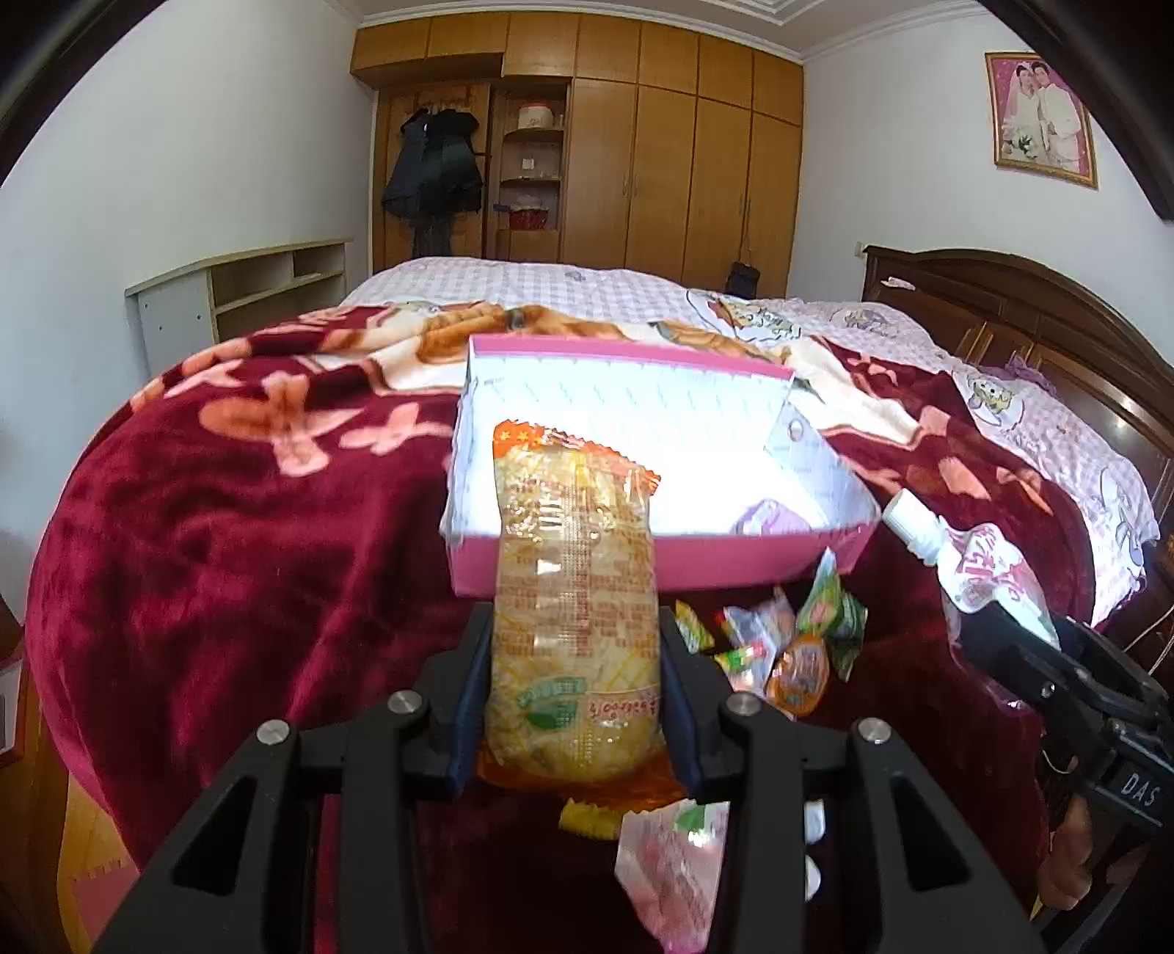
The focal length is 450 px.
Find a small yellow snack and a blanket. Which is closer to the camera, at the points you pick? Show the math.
Small yellow snack: pixel (572, 710), depth ≈ 8.6 cm
Blanket: pixel (242, 555), depth ≈ 20.6 cm
Comparison: 8.6 < 20.6
Answer: small yellow snack
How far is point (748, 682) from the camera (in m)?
0.207
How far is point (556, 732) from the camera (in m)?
0.085
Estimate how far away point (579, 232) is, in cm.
248.2
